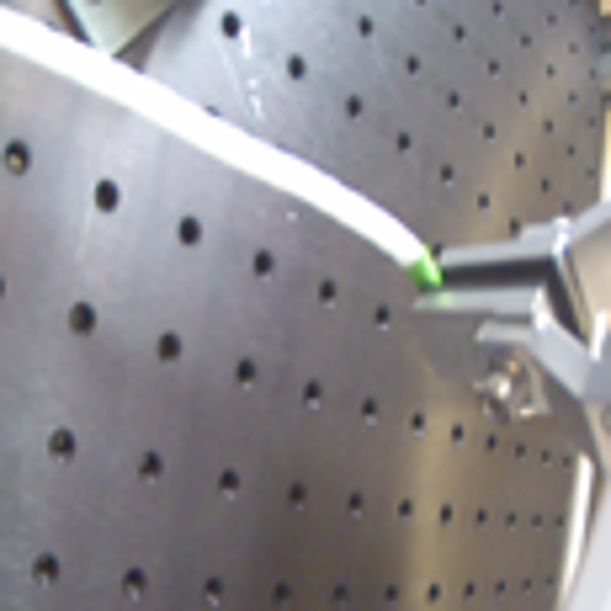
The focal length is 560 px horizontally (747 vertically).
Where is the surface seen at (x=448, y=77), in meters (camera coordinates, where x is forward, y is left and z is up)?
(0.216, -0.058, 0.070)

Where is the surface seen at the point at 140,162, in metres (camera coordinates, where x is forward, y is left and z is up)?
(0.144, 0.044, 0.029)

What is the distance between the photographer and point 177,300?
0.15m

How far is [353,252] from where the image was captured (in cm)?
18.6

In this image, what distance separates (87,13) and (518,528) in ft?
0.79

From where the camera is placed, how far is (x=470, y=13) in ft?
0.74

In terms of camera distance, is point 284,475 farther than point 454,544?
No

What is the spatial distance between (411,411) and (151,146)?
11.7cm

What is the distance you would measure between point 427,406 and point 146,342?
0.11m

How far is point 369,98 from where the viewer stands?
0.19 meters

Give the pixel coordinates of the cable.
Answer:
[215, 140]

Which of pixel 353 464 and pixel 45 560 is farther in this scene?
pixel 353 464

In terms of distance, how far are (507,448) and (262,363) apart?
13.2 centimetres

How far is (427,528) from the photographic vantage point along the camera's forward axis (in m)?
0.21

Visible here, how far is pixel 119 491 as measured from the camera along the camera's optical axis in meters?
0.14

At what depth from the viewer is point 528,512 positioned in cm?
25.2

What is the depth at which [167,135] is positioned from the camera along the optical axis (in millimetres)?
148

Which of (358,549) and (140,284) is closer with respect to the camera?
(140,284)
